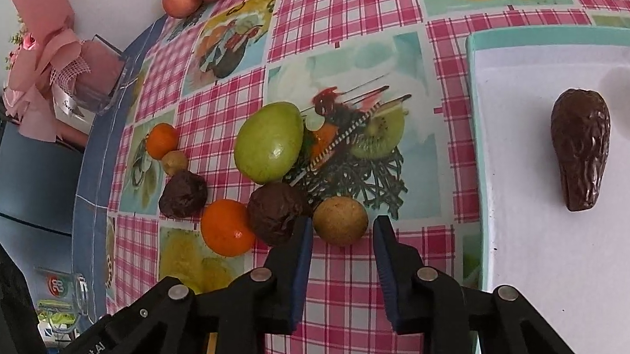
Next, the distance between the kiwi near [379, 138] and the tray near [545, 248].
Approx. 10.8 centimetres.

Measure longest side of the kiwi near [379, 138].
Approx. 3.6 centimetres.

